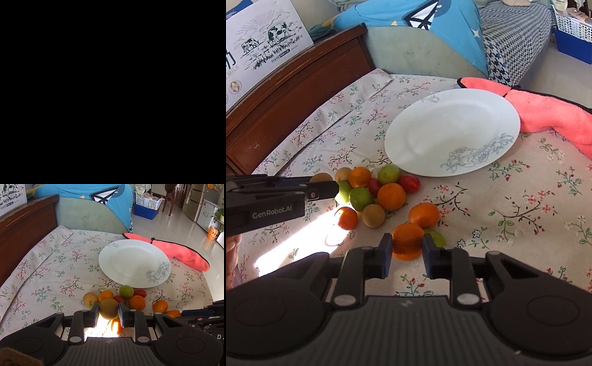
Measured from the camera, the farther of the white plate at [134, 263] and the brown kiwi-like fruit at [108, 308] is the white plate.
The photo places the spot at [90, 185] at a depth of 33 cm.
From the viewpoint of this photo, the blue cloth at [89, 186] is 34 cm away.
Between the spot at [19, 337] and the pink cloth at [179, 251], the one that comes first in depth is the spot at [19, 337].
